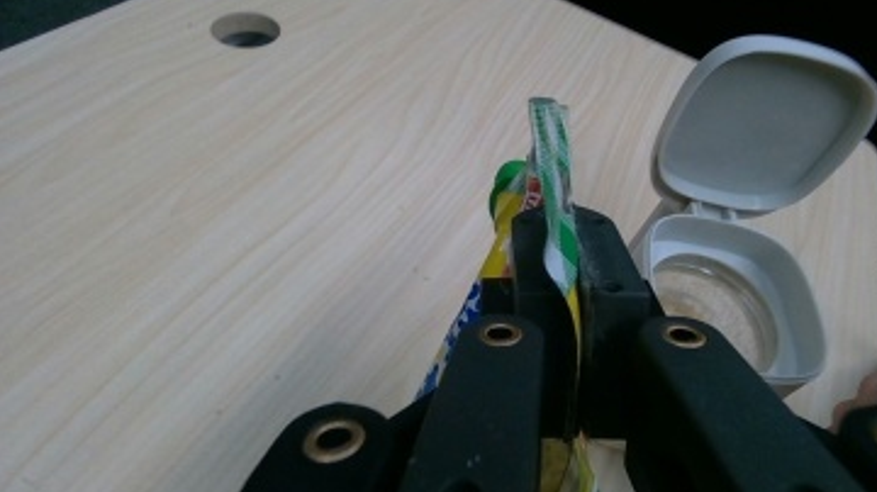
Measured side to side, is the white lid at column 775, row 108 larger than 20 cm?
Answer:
No
